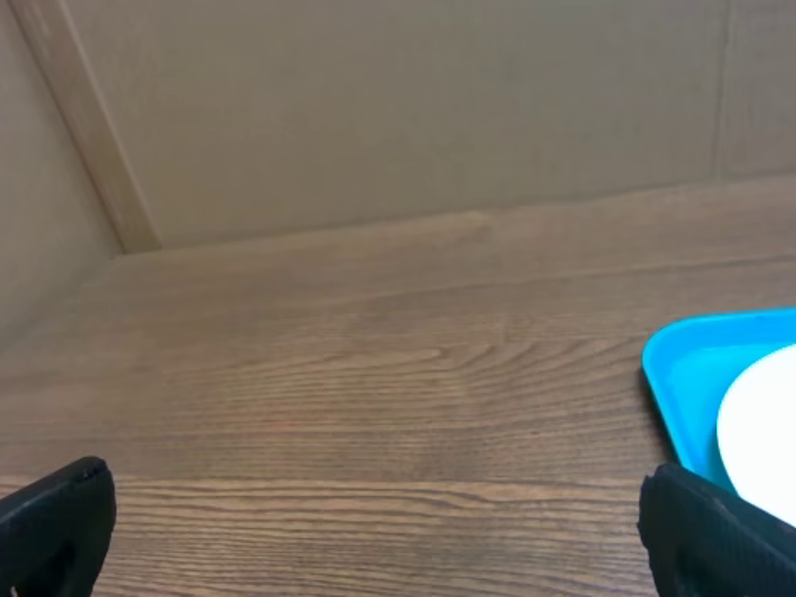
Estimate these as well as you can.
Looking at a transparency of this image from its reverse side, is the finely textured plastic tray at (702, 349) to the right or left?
left
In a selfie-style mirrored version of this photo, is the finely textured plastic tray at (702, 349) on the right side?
no
